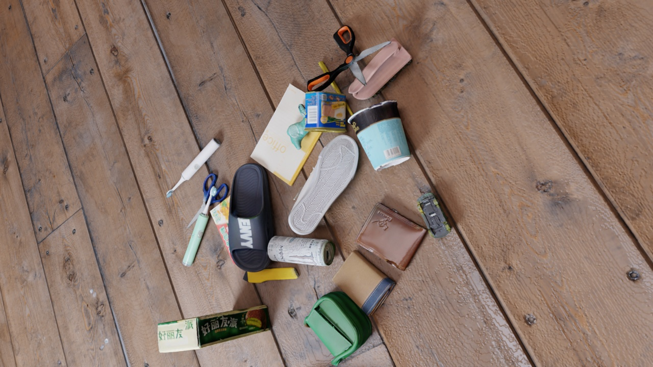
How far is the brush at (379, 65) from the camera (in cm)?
99.5
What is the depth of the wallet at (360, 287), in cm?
98.6
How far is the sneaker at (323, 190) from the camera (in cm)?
103.4
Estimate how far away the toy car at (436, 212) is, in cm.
92.5
